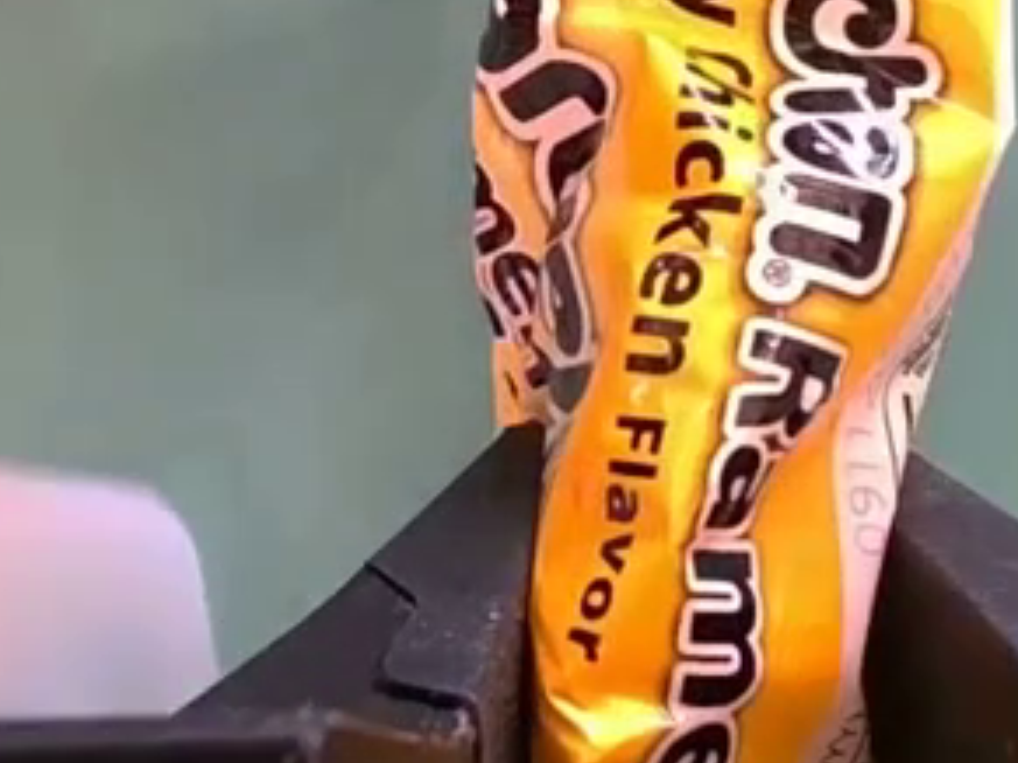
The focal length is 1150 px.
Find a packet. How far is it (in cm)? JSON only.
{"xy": [701, 670], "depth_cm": 7.5}
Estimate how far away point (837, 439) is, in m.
0.077
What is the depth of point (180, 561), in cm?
20.3
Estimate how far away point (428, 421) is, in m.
0.190
